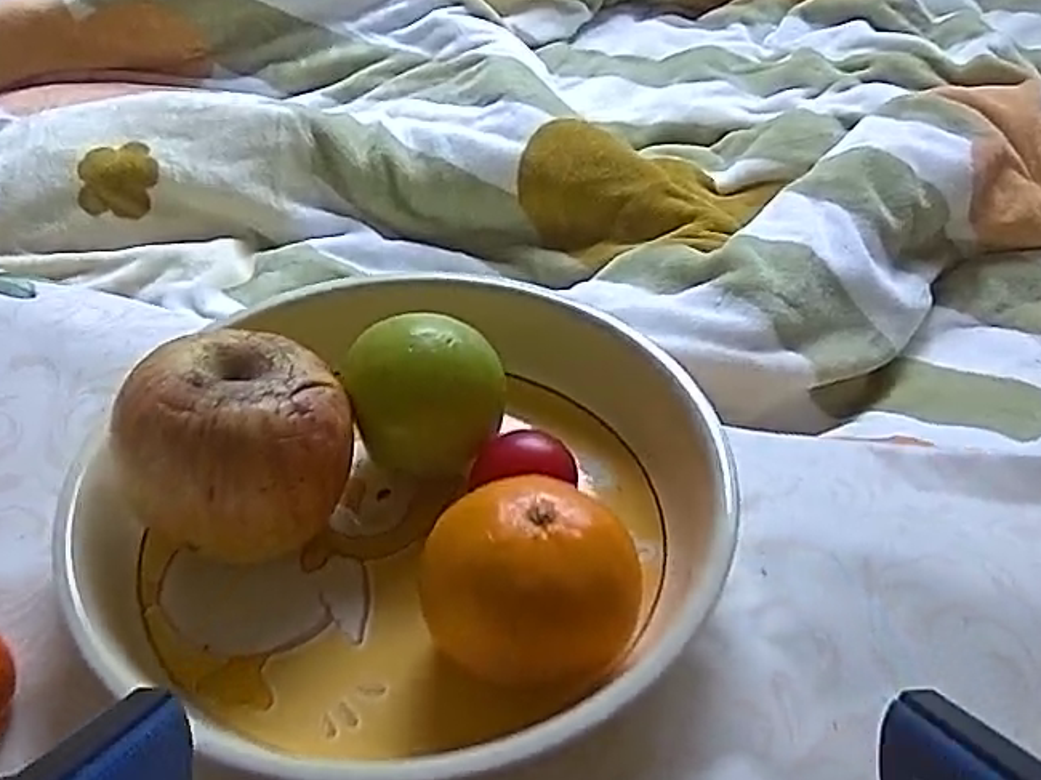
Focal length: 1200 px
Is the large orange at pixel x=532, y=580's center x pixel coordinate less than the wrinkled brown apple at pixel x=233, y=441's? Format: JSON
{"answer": "no"}
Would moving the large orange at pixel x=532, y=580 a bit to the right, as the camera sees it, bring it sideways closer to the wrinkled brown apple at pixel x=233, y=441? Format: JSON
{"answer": "no"}
